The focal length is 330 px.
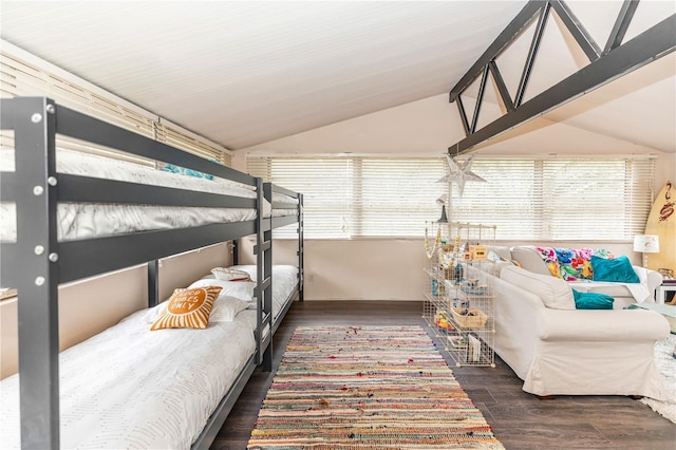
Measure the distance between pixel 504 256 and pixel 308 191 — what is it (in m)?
2.78

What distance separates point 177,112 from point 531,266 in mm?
4332

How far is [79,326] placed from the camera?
2162 millimetres

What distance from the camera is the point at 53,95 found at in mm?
1870

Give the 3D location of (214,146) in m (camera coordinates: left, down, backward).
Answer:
(1.57, -1.00, -4.16)

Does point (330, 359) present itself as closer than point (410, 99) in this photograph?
Yes

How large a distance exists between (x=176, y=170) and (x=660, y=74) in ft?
13.9

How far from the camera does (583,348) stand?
2.29 meters

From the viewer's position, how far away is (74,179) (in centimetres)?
88

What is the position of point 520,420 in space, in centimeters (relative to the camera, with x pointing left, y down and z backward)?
(-117, 126, -210)

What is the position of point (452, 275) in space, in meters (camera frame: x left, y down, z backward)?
(-1.28, 0.56, -3.64)

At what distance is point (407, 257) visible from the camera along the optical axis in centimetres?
484

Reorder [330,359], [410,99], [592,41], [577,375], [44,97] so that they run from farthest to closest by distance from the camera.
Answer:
[410,99]
[330,359]
[577,375]
[592,41]
[44,97]

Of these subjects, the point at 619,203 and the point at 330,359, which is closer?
the point at 330,359

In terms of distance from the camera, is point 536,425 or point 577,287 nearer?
point 536,425

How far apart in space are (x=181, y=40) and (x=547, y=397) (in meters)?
3.35

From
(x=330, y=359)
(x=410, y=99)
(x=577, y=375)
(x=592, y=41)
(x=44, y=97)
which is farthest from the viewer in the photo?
(x=410, y=99)

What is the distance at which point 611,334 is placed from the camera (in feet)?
7.31

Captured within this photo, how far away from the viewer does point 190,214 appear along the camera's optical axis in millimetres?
1505

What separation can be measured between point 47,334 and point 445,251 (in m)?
3.42

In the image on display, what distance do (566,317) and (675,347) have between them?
176cm

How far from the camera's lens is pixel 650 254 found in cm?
462

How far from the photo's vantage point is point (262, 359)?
2525 mm
